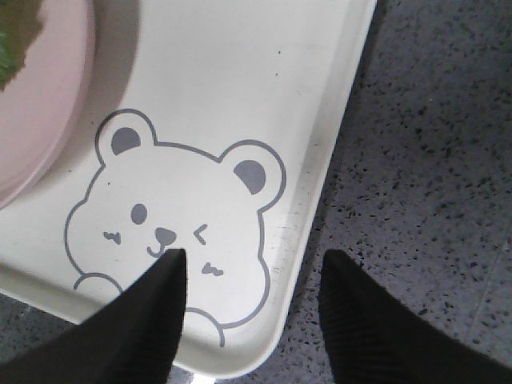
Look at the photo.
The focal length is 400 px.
end effector to the tray near (198, 151) axial: 87 mm.
the tray near (198, 151) L-R distance from jaws: 28 mm to the left.
Image vertical correction to aim the jaws at the tray near (198, 151): Up.
